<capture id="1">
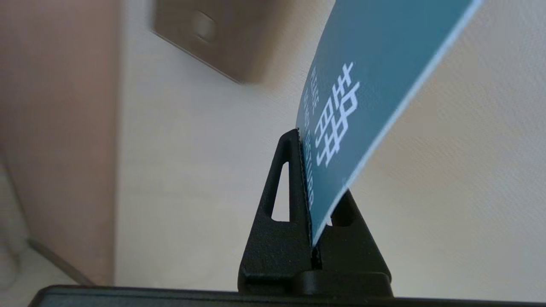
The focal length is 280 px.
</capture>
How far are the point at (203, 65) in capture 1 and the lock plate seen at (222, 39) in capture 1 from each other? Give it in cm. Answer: 4.0
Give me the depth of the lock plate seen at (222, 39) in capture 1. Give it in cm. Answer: 16.5
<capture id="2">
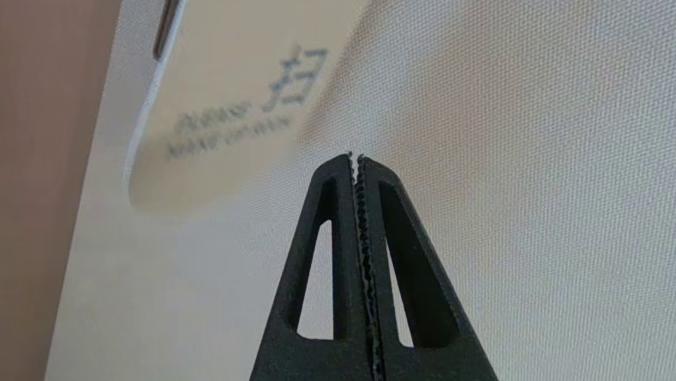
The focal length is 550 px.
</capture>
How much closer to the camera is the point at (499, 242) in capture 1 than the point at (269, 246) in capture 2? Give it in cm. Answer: 14.2
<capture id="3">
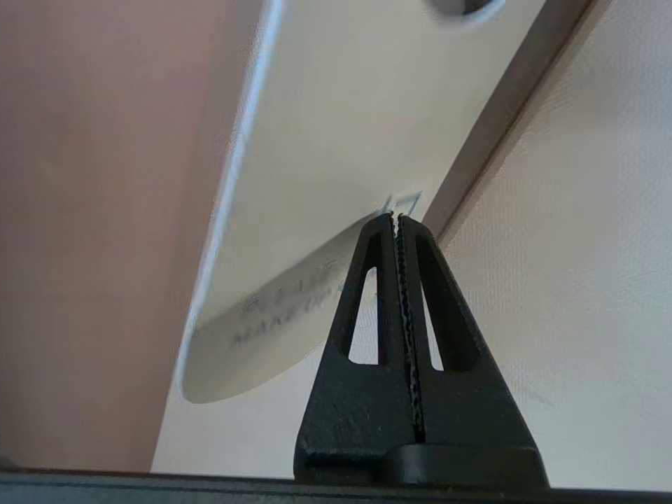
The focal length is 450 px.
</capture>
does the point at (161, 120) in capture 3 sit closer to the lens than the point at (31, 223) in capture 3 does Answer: Yes
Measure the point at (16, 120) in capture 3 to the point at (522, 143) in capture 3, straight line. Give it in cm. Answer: 38.9
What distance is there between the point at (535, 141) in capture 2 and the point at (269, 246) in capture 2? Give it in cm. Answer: 15.9
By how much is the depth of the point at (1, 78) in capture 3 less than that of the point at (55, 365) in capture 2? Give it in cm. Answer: 13.2
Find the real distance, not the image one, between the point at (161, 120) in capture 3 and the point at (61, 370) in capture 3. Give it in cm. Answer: 37.8
